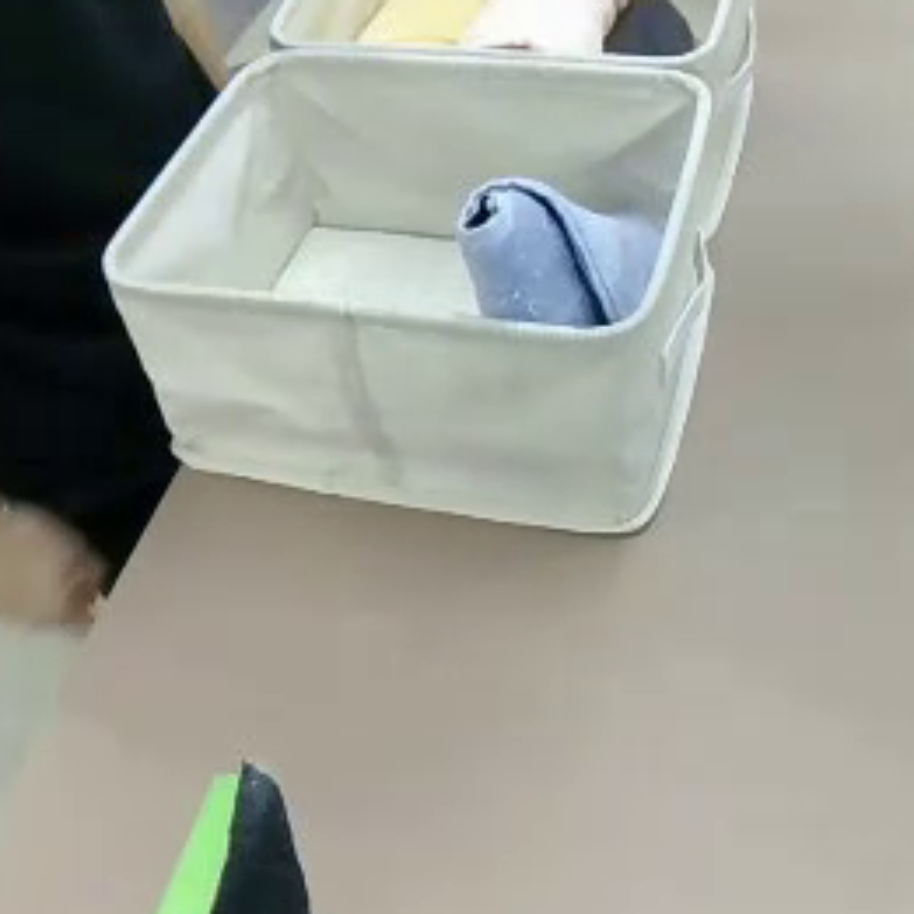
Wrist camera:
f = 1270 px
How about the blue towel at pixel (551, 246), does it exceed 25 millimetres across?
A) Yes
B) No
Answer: A
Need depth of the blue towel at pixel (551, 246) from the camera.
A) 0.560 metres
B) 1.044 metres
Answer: A
